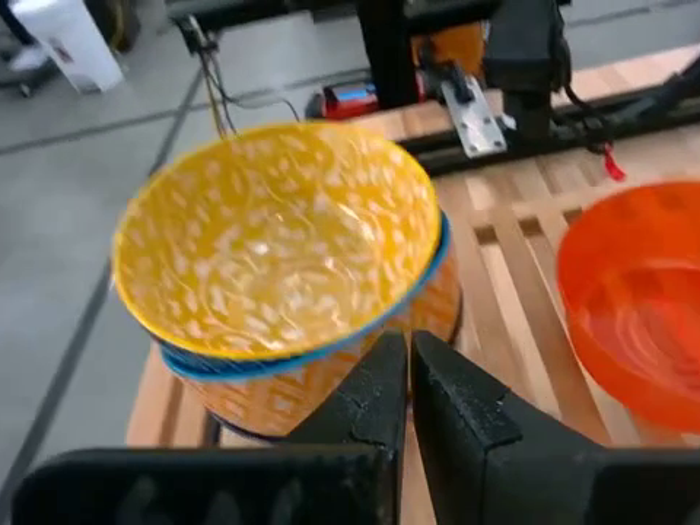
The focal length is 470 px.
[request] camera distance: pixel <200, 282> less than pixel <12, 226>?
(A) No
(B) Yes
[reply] (B)
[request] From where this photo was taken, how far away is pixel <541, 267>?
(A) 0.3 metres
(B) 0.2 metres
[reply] (A)
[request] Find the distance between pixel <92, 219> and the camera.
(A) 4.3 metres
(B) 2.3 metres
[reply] (B)
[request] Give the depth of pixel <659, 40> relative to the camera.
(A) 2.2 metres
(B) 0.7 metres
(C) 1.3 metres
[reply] (A)
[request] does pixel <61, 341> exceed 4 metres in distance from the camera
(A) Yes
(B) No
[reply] (B)
